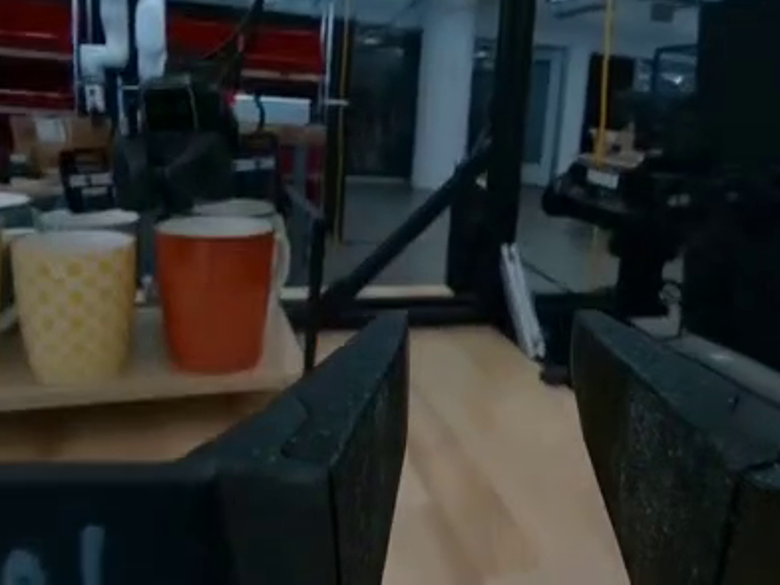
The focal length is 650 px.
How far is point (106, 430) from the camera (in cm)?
51.0
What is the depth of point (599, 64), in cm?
472.0
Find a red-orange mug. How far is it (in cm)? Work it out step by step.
Position in the image: (215, 259)
Endpoints: (160, 295), (269, 295)
Apparent size = 269 - 160 = 109 px
True size ≈ 8.5 cm
Distance from the camera = focal length × true size / apparent size = 650 × 8.5 / 109 = 50.7 cm
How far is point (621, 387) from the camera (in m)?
0.09
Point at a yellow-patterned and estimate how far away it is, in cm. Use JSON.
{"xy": [74, 265], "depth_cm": 46.6}
